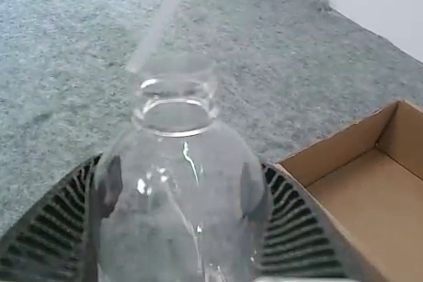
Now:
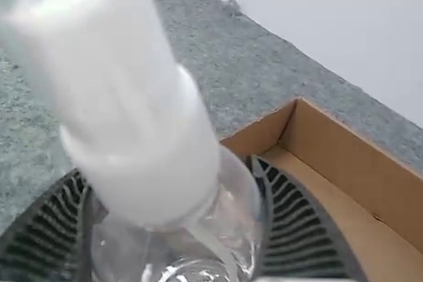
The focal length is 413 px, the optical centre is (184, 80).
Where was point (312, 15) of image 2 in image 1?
[412, 8]
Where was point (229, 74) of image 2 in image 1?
[319, 72]
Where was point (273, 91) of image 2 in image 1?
[368, 90]
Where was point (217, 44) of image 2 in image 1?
[305, 41]
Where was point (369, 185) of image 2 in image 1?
out of view
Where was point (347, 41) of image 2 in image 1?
out of view
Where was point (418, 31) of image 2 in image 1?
out of view
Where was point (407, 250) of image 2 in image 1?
out of view
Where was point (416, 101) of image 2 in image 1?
out of view
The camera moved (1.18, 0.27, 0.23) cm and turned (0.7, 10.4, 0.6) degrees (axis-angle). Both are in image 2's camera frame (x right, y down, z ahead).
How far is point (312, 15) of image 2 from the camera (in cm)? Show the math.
In image 1: (412, 8)
Lens distortion: small
With the camera's turn undone = (412, 8) rotated by (-0.7, -10.4, -0.6) degrees = (321, 17)
Disparity in x = 321 − 312 = 9 px, too small to triangulate
Depth by eye ≈ 55.0 cm
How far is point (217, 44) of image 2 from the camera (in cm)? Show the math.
In image 1: (305, 41)
Lens distortion: small
With the camera's turn undone = (305, 41) rotated by (-0.7, -10.4, -0.6) degrees = (226, 47)
Disparity in x = 226 − 217 = 9 px, too small to triangulate
Depth by eye ≈ 53.1 cm
